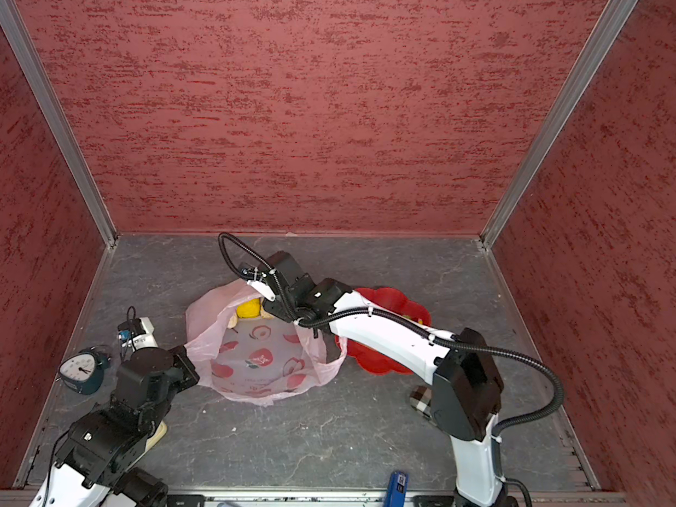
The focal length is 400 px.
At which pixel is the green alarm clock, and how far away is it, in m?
(79, 369), 0.897 m
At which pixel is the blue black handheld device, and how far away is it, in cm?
(399, 481), 76.7 cm
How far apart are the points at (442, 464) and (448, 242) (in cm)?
66.9
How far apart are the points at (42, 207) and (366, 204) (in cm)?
85.0
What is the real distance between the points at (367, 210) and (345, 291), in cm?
62.5
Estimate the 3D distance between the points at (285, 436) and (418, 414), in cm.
29.7
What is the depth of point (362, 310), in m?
0.583
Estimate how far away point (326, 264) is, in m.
1.178
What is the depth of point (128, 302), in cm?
107.9
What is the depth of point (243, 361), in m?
0.952
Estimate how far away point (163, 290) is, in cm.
110.7
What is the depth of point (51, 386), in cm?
97.1
